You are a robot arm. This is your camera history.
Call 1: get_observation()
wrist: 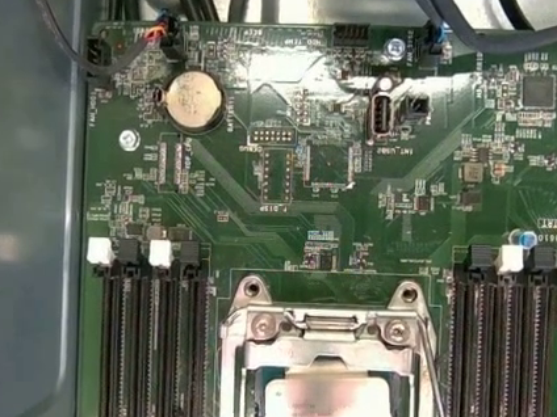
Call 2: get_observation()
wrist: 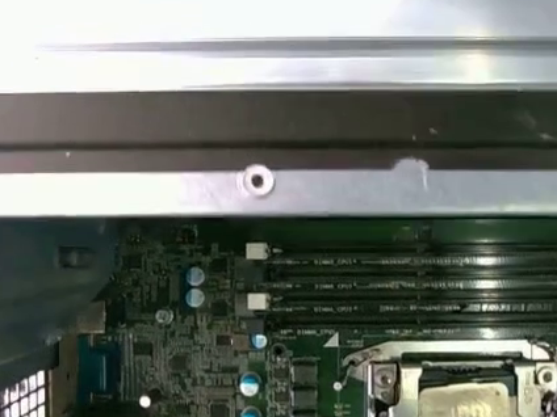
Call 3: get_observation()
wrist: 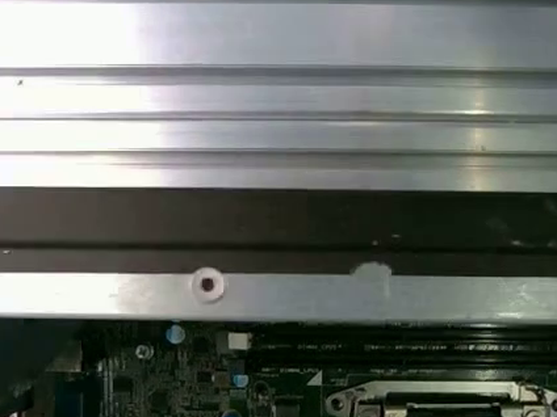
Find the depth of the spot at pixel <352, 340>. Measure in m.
approx. 0.216 m

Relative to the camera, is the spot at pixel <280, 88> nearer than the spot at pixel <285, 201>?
nope

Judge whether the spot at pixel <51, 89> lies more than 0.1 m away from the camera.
yep

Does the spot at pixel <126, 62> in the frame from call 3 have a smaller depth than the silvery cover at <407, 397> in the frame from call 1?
nope

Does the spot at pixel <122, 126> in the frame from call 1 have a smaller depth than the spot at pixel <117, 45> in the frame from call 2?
yep

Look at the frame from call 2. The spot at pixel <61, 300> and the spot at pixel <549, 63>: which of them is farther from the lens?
the spot at pixel <549, 63>

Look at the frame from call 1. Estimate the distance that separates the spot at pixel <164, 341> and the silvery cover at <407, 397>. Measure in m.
approx. 0.088 m

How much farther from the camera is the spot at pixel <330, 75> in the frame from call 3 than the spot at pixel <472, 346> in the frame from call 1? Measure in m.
0.075 m

